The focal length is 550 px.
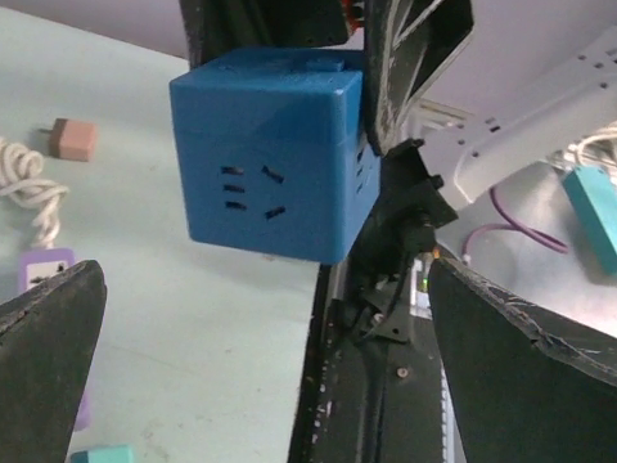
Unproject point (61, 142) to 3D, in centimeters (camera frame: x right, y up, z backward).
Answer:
(-26.8, 9.7, -57.7)

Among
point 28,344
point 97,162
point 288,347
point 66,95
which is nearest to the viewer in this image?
point 28,344

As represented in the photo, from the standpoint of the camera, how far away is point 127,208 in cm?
58.0

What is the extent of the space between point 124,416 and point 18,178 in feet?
0.869

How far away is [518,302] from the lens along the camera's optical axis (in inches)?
4.44

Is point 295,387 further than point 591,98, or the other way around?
point 295,387

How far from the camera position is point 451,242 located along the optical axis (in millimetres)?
674

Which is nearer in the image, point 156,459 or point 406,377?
point 156,459

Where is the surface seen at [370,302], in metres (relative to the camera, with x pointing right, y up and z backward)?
(0.062, -0.072, -0.571)

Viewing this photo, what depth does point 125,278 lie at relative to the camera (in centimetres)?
53.1

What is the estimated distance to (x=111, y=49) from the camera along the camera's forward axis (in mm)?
724

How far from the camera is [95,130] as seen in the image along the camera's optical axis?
603mm

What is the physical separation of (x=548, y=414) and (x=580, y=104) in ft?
1.401

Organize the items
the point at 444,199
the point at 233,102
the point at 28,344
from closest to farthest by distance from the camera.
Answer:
1. the point at 28,344
2. the point at 233,102
3. the point at 444,199

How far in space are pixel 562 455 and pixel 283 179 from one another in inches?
4.47

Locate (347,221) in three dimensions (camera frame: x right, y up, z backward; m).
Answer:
(0.012, 0.003, -0.180)

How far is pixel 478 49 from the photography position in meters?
0.751

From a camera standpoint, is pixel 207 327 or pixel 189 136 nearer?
pixel 189 136

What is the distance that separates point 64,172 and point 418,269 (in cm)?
40.5

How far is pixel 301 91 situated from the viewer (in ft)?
0.524

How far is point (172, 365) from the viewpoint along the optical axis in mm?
494

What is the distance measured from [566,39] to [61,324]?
2.528 ft

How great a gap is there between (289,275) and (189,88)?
42.6 cm
